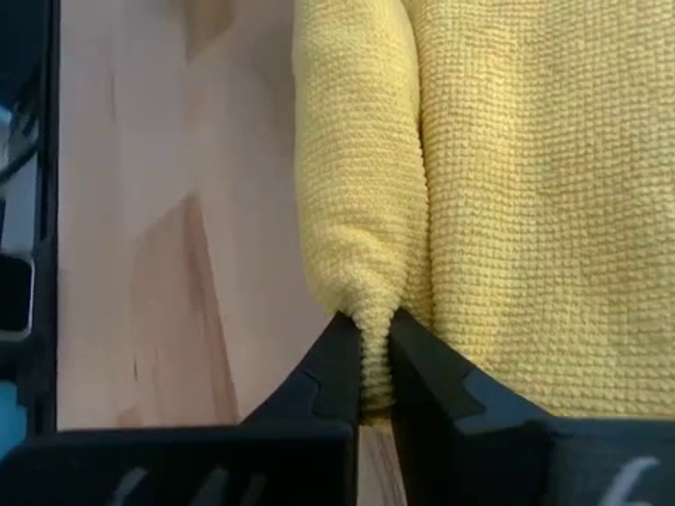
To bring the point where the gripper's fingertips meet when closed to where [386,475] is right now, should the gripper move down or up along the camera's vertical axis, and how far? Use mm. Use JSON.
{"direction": "down", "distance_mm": 28}

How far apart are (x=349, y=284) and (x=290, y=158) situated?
0.05 metres

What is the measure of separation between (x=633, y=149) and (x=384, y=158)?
5.4 cm

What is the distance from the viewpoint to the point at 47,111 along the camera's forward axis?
0.700 ft

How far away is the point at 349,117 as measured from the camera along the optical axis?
0.11m

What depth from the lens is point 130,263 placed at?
147mm

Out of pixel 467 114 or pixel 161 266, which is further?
pixel 161 266

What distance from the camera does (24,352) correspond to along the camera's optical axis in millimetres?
169

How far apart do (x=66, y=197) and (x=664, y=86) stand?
201 mm

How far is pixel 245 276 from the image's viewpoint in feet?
0.40

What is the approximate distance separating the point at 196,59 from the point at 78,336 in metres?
0.10

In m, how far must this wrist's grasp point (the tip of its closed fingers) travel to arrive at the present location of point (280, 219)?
0.04

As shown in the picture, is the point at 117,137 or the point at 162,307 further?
the point at 117,137

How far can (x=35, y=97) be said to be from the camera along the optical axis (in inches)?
8.87

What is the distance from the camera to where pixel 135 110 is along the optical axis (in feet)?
0.56

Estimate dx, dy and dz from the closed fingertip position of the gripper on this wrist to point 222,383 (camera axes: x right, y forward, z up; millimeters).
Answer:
(-37, 6, -14)

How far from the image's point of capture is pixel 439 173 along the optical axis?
4.34 inches

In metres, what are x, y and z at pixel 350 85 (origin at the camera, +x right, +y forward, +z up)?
(0.003, 0.111, 0.041)

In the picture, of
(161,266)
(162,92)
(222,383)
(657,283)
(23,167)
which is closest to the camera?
(657,283)

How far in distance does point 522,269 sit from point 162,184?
0.378 feet

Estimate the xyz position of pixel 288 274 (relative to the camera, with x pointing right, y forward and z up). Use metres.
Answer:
(-0.012, 0.113, -0.005)

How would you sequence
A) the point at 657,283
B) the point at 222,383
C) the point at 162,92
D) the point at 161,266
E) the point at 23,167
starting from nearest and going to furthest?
the point at 657,283 < the point at 222,383 < the point at 161,266 < the point at 162,92 < the point at 23,167

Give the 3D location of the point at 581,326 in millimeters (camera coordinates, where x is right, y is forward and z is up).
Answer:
(53, 99, -16)

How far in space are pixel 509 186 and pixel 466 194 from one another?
0.01 metres

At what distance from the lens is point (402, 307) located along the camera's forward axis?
0.10 meters

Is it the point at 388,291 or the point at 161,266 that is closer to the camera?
the point at 388,291

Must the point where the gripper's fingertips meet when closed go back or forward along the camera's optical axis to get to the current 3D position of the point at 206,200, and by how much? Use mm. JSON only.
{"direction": "forward", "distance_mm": 30}
